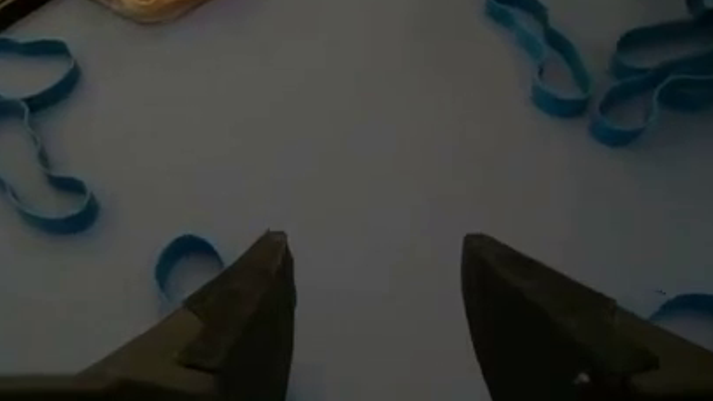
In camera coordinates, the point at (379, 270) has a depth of 31.6 centimetres.
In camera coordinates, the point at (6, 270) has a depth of 32.1 centimetres.
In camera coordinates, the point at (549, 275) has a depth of 8.9 centimetres.
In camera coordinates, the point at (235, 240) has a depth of 33.2 centimetres.
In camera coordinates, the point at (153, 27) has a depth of 49.0 centimetres.
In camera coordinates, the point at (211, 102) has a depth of 41.7 centimetres.
